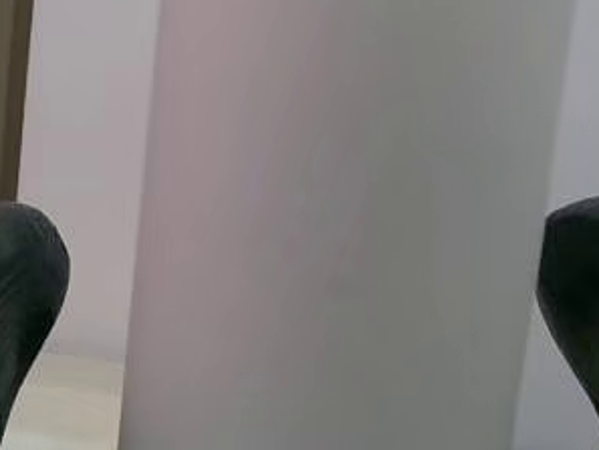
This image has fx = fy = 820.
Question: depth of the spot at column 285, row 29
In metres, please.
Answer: 0.069 meters.

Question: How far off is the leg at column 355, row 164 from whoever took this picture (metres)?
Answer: 0.072 meters.

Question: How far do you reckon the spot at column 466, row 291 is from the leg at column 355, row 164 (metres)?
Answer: 0.017 meters.

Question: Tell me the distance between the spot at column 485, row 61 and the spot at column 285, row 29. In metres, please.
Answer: 0.018 meters.

